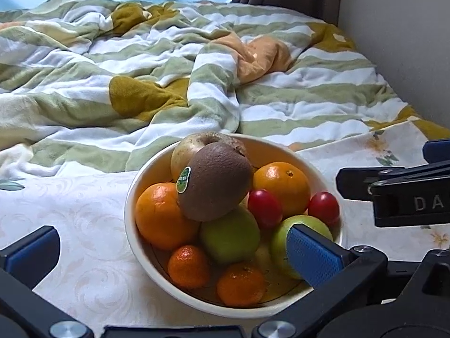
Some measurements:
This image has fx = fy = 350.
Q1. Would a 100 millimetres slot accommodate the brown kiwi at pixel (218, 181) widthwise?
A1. yes

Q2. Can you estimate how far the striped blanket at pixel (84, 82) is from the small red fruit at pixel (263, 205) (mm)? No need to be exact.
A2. 562 millimetres

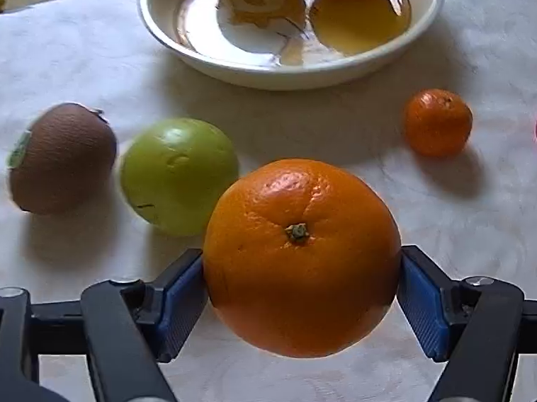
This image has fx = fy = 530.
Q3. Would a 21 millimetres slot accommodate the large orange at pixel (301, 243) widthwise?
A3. no

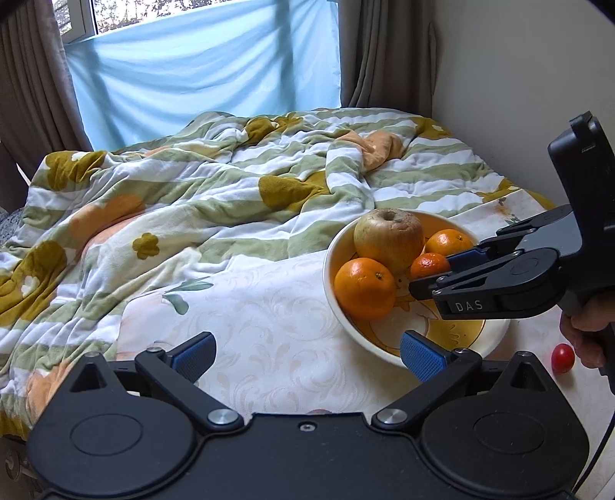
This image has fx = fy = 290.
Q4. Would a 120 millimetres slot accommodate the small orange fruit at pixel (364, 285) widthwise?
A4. yes

